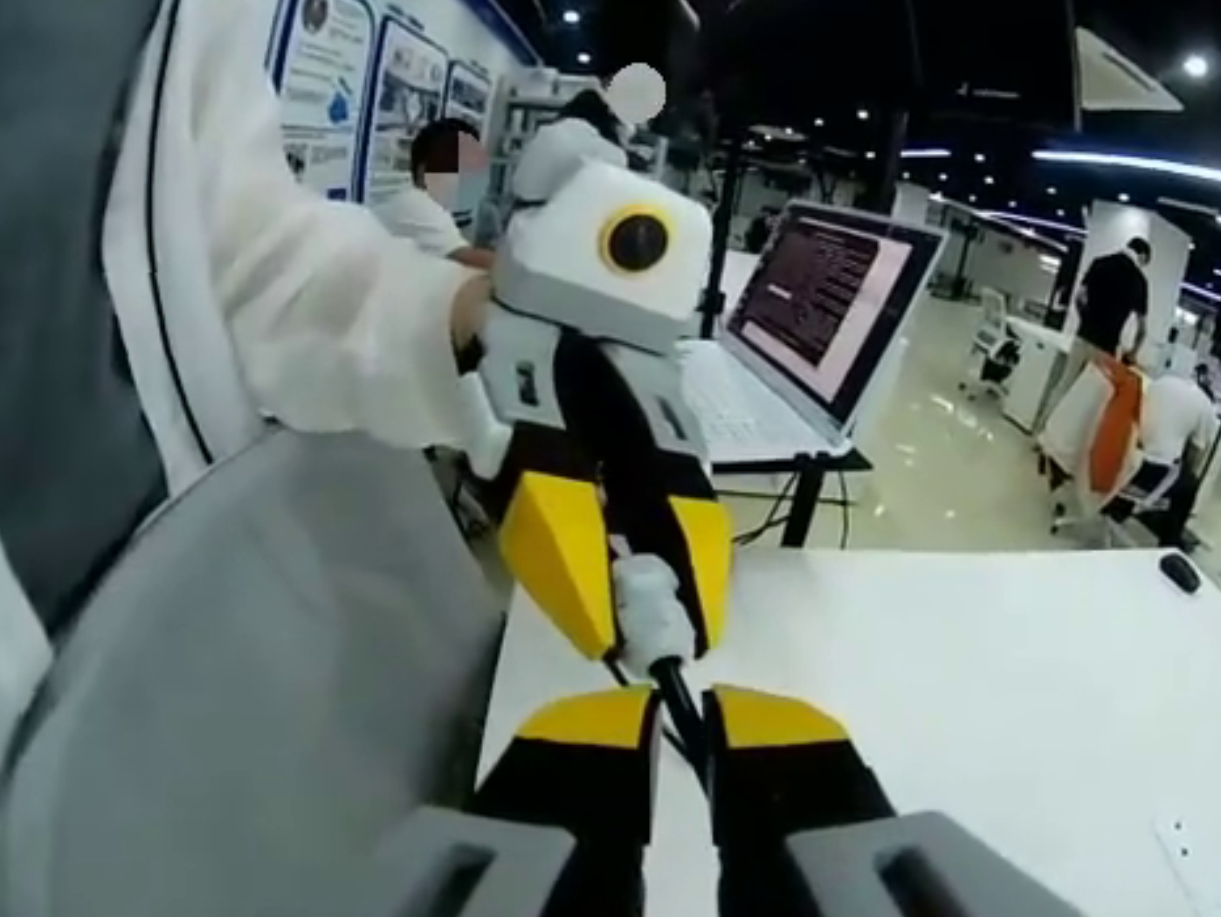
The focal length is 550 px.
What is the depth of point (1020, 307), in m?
4.683
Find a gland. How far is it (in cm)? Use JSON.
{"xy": [645, 601], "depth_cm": 13.0}
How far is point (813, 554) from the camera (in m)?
0.632
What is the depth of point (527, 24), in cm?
313.3
